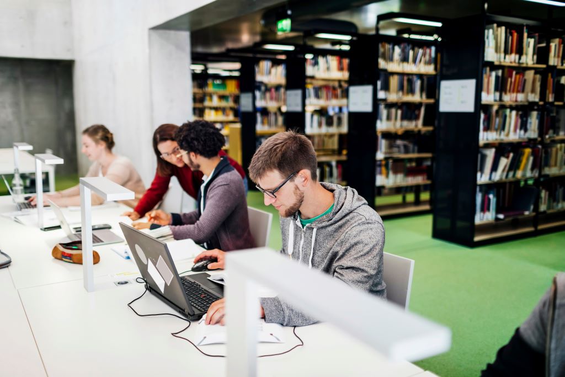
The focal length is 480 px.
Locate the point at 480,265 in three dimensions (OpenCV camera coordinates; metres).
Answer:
(1.74, 0.68, 4.23)

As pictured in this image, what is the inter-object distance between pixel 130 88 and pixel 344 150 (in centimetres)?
344

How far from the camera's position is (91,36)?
6824 mm

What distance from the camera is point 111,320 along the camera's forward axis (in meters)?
1.66

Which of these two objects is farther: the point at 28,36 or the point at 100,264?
the point at 28,36

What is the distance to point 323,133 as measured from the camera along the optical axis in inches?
289

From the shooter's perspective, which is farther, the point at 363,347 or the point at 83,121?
the point at 83,121

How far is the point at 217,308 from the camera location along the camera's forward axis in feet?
5.08

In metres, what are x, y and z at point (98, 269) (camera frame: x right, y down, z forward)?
(-0.84, 0.37, 2.21)

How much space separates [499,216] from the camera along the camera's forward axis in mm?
5023

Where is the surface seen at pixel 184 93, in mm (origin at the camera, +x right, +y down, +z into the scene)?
(-1013, -976, 4973)

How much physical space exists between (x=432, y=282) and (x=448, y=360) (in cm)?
127

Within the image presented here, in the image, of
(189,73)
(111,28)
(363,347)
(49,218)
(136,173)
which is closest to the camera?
(363,347)

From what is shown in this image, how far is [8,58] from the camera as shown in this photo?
800 centimetres

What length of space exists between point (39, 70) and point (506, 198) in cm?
755

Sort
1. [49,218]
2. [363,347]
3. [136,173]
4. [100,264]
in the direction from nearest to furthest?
[363,347], [100,264], [49,218], [136,173]

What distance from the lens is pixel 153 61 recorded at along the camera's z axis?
4.79m

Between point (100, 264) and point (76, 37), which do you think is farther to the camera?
point (76, 37)

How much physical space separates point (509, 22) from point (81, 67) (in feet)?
20.0

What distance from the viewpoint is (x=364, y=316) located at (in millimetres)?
569

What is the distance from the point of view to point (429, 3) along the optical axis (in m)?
7.32

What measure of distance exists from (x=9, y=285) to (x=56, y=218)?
121cm

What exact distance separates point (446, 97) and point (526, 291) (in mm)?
2060
